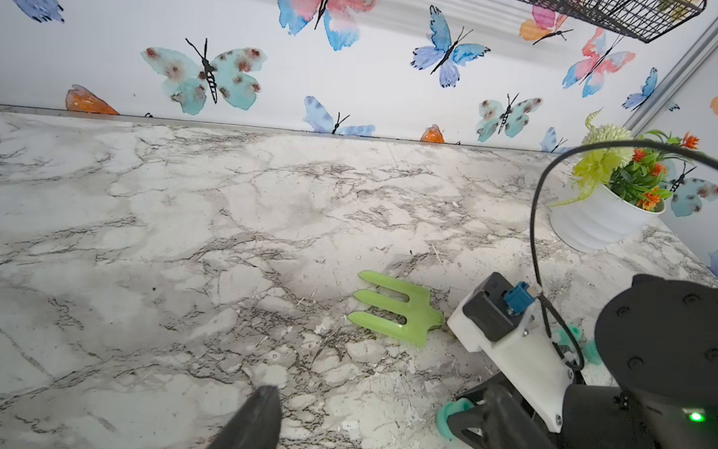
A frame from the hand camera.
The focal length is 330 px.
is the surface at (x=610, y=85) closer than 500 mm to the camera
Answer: nope
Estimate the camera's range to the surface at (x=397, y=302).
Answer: 38.1 cm
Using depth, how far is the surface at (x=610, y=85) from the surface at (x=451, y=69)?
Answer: 39.3 cm
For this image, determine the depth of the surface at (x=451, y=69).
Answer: 55.6 cm
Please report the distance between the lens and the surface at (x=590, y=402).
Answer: 19.7 cm
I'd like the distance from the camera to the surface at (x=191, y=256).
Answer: 36.2 cm
